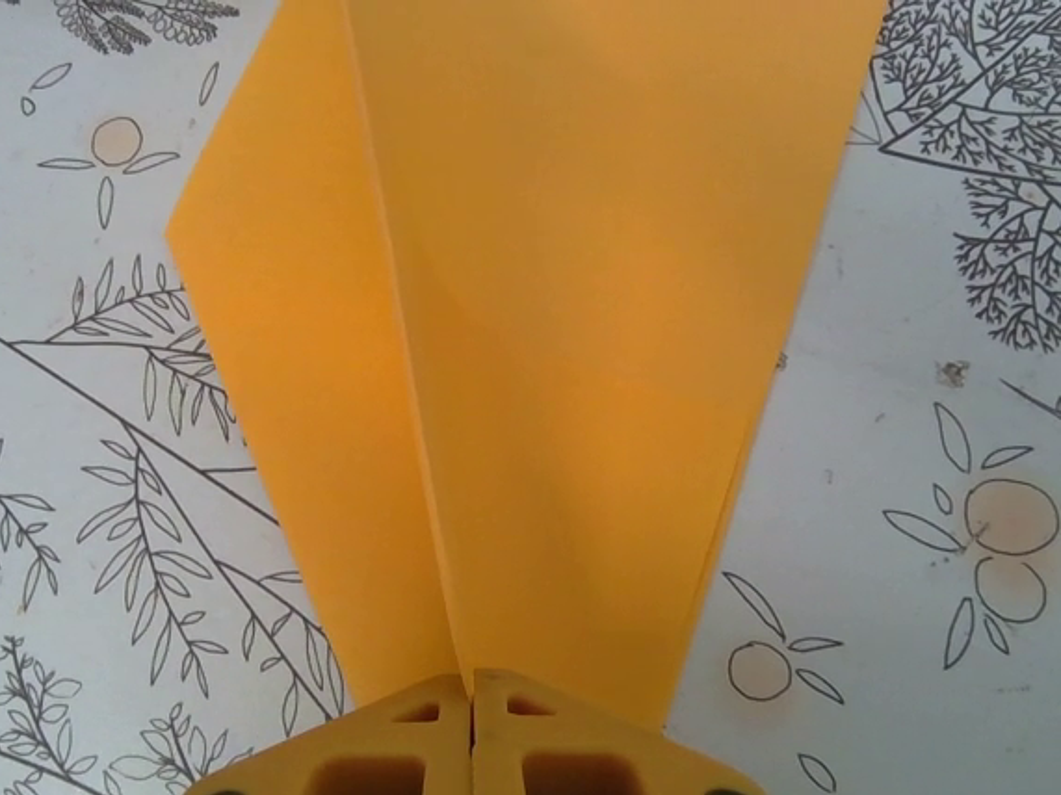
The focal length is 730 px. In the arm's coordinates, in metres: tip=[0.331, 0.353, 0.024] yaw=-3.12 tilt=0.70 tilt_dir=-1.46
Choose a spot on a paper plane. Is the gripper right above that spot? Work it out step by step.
Paper plane: at (560, 337)
Where the gripper would land: (477, 703)
Offset right in the picture ≈ 0.014 m
Offset up in the picture ≈ 0.053 m
Picture right, in the arm's axes = (cos(yaw), sin(yaw)) = (cos(-3.12), sin(-3.12)) = (-1.000, -0.022)
Picture up, in the arm's axes = (-sin(yaw), cos(yaw)) = (0.022, -1.000)
Move = offset right × picture right + offset up × picture up = 0.014 × (-1.000, -0.022) + 0.053 × (0.022, -1.000) = (-0.013, -0.053) m
New position = tip + move = (0.331, 0.353) + (-0.013, -0.053) = (0.318, 0.300) m
Distance to move = √((-0.013)² + (-0.053)²) = 0.055 m
Lined up (within 0.02 m)? 0.055 ≥ 0.02, so no
